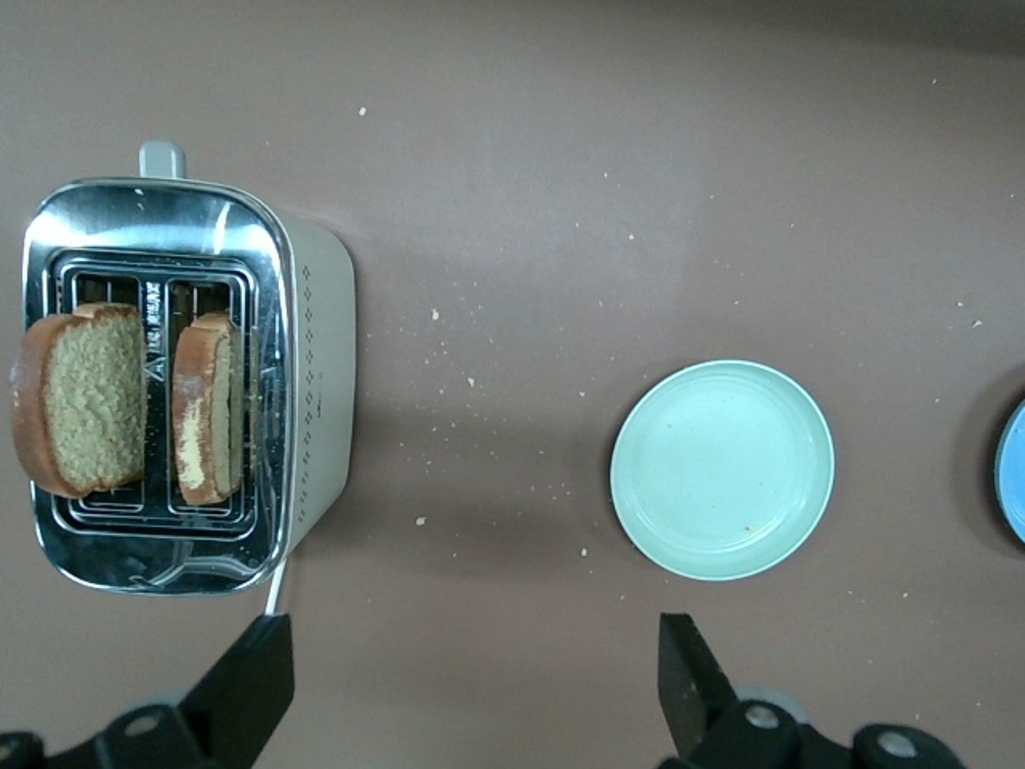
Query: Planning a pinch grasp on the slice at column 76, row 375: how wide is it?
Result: 0.070 m
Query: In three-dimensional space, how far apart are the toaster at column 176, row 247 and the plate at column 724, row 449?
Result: 0.450 m
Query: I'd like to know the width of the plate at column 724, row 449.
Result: 0.197 m
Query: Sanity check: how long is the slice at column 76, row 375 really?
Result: 0.104 m
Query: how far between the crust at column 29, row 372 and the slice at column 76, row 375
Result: 0.022 m
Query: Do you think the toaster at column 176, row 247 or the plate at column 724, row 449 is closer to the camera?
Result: The toaster
